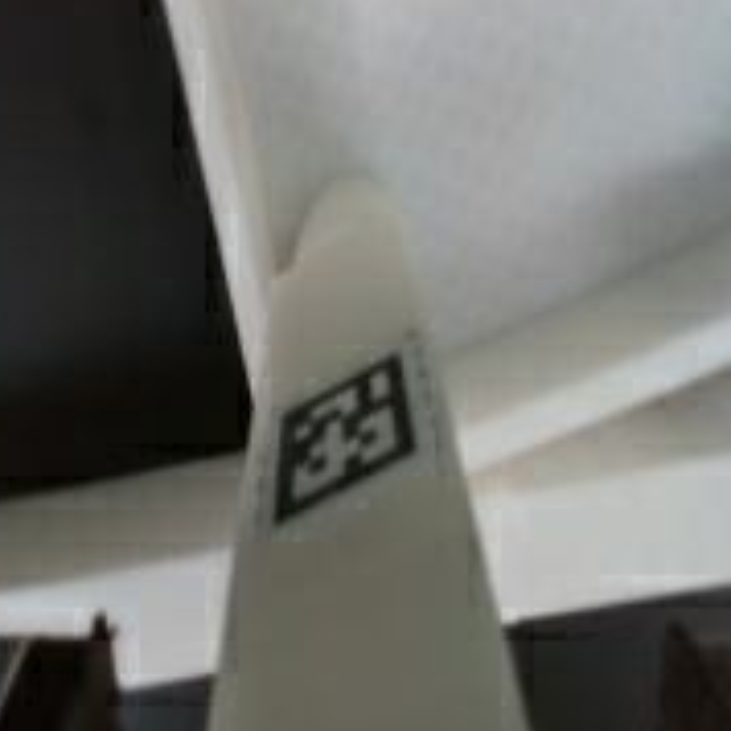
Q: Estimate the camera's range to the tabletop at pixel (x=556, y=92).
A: 16.8 centimeters.
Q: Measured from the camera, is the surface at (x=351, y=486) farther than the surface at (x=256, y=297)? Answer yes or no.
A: No.
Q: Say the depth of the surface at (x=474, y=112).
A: 16.8 centimeters.
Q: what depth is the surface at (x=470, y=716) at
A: 6.3 centimeters.
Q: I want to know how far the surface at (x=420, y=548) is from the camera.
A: 7.8 centimeters.
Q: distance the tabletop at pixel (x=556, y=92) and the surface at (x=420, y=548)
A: 11.2 centimeters.
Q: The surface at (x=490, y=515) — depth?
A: 16.3 centimeters.
